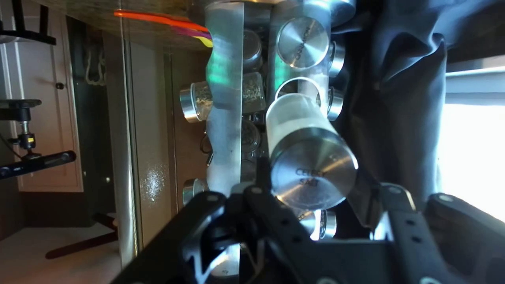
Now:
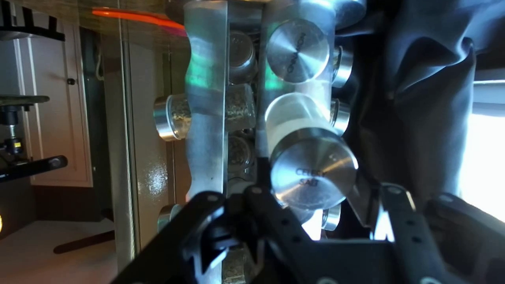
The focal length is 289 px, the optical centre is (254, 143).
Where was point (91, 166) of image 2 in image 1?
[81, 171]
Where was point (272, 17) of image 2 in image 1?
[280, 16]
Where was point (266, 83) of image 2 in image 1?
[276, 71]
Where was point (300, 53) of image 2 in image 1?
[305, 44]
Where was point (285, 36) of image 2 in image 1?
[294, 29]
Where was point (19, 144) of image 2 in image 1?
[32, 139]
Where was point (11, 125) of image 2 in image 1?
[24, 121]
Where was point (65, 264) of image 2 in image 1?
[57, 269]
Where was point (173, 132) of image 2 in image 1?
[197, 114]
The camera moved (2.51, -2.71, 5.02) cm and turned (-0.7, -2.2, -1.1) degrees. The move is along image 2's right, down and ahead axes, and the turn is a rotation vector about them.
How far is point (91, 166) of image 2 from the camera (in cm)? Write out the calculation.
Same point in image 1: (81, 171)
Lens distortion: small
Corrected for the turn = (81, 171) rotated by (0.7, 2.2, 1.1) degrees = (95, 164)
Parallax in x = 95 - 91 = 4 px, too small to triangulate
Estimated depth ~ 318.7 cm
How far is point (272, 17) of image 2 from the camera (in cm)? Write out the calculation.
Same point in image 1: (280, 16)
Lens distortion: small
Corrected for the turn = (280, 16) rotated by (0.7, 2.2, 1.1) degrees = (294, 12)
Parallax in x = 294 - 272 = 22 px
Pixels from centre = 294 - 254 = 40 px
Depth = (focal length * move right - pixels from centre * move ahead) / parallax = (289 * 2.51 - 40 * 5.02) / 22 = (725.39 - 200.8) / 22 = 524.59 / 22 = 23.8 cm
